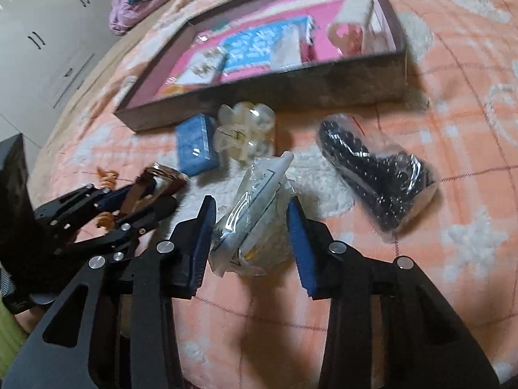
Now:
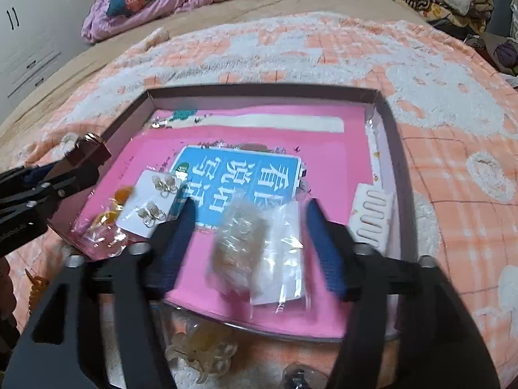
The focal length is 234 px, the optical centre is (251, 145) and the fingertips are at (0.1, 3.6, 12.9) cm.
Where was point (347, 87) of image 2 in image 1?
out of view
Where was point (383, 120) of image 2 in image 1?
out of view
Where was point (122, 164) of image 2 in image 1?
[180, 67]
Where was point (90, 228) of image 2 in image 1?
[164, 95]
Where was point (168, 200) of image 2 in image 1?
[216, 60]
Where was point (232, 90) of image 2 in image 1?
out of view
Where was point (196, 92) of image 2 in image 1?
[225, 9]
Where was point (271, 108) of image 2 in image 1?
out of view
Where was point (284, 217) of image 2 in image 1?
[302, 42]
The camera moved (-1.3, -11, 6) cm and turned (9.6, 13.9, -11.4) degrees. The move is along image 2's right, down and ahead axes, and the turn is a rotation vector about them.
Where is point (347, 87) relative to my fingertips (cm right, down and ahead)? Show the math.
In image 1: out of view, so can't triangulate
Depth by eye ~ 22.9 cm
Right of the camera ~ 10.3 cm
Down from the camera ~ -6.2 cm
Offset = (right, down, depth) - fingertips = (10.3, -6.2, 22.9) - (0.1, 3.6, 12.9) = (10.2, -9.8, 10.0) cm
Between the fingers? no
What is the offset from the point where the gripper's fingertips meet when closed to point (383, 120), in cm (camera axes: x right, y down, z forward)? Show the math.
In image 1: out of view, so can't triangulate
Depth by eye ~ 20.0 cm
Right of the camera ~ 12.9 cm
Down from the camera ~ -2.4 cm
Offset = (right, down, depth) - fingertips = (12.9, -2.4, 20.0) - (0.1, 3.6, 12.9) = (12.8, -6.0, 7.1) cm
Between the fingers? no
